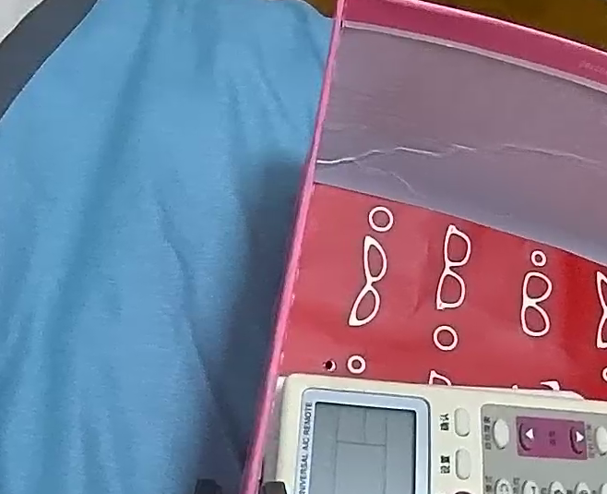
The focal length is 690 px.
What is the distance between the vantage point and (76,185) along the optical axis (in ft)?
0.92

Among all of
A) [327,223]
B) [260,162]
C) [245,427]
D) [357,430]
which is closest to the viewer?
[357,430]

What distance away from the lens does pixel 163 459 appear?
221 mm

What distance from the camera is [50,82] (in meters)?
0.31

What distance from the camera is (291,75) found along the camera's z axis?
34.9 cm

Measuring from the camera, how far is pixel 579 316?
10.83 inches

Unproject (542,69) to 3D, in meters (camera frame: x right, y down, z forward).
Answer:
(0.088, -0.067, 0.238)

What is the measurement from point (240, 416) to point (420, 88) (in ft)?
0.45

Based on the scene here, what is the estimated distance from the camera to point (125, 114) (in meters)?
0.31

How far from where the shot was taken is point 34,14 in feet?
1.14

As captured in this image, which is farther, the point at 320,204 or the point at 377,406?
the point at 320,204

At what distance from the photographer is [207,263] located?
271mm

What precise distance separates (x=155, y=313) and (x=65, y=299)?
0.04 m

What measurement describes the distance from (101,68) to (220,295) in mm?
143

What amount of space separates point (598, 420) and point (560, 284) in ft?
0.25

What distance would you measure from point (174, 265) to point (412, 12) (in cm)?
13.1

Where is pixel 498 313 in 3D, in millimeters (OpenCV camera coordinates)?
(78, 25, 268)

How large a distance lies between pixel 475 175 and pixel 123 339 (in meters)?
0.15

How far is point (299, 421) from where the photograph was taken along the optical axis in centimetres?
20.3

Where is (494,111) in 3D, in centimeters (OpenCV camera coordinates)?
(7.4, -5.3, 25.5)

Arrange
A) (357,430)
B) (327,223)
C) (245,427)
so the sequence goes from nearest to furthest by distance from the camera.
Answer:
(357,430)
(245,427)
(327,223)

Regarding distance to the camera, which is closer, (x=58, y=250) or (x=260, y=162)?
(x=58, y=250)

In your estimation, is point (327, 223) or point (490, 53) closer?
point (490, 53)
